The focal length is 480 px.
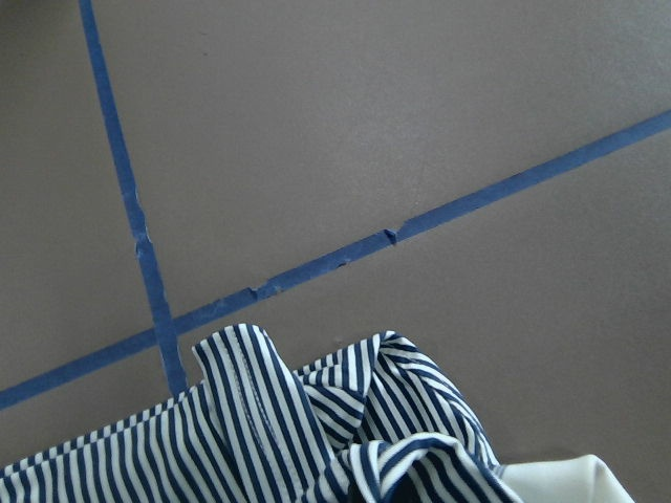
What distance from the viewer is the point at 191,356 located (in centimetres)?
24.3

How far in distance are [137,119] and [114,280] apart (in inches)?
4.55

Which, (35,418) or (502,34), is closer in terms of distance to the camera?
(35,418)

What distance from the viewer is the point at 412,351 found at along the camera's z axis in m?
0.227

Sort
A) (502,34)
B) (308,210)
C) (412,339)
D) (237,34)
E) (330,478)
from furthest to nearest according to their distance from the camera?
(237,34), (502,34), (308,210), (412,339), (330,478)

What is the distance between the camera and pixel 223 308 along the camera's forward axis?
0.252 meters

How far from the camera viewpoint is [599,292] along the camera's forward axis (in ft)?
0.765

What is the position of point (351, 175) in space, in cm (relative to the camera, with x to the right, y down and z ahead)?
(0.9, -4.3, 27.9)

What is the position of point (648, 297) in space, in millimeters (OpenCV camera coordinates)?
(148, 22, 229)

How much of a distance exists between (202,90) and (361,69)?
106 mm

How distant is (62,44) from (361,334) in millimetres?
320

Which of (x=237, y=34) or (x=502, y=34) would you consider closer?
(x=502, y=34)

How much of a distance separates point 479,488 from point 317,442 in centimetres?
6.4

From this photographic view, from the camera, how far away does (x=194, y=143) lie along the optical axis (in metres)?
0.304

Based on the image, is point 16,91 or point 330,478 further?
point 16,91

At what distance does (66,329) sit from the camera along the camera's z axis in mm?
257

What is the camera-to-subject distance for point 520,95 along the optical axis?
29.0 centimetres

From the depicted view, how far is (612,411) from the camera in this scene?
8.25 inches

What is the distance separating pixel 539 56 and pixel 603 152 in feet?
0.259

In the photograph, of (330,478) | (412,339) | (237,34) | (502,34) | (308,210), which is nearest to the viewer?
(330,478)

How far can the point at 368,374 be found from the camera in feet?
0.689

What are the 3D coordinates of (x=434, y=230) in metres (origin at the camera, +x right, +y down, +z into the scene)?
(0.052, -0.011, 0.258)

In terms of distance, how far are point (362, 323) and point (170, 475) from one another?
0.107 metres
